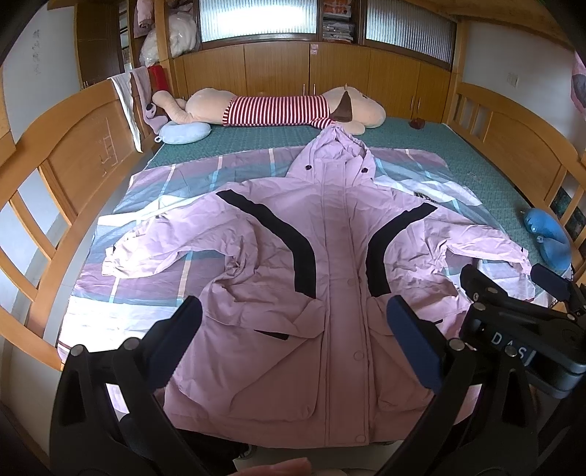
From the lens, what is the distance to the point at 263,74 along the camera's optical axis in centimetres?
104.7

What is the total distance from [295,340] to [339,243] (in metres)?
0.24

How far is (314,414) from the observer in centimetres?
25.4

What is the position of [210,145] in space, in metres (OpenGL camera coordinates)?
(-0.370, 0.393, -0.905)

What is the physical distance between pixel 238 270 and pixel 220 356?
0.17 metres

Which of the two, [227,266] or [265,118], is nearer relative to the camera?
[227,266]

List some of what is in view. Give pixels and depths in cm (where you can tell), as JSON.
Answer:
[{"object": "plaid sheet", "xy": [176, 183], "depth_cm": 69.4}, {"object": "green mattress", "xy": [458, 161], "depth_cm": 86.7}, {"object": "blue plush", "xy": [549, 234]}, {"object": "pale blue neck pillow", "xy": [185, 132], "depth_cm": 87.5}, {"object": "big striped plush dog", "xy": [278, 110], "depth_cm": 96.6}, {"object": "large pink hooded coat", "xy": [337, 234], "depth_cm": 50.5}]

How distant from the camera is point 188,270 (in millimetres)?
457

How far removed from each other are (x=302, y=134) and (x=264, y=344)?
2.939ft

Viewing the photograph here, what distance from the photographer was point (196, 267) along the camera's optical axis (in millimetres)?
462

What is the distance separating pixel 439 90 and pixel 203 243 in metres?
1.71

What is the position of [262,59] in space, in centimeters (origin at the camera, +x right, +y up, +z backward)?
(-16.9, 97.1, -97.9)

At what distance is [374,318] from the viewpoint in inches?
13.46

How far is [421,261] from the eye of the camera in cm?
41.9

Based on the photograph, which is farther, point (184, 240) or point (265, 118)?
point (265, 118)

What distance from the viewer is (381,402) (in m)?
0.25

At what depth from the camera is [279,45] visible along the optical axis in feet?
3.04

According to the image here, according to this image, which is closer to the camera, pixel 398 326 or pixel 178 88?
pixel 398 326
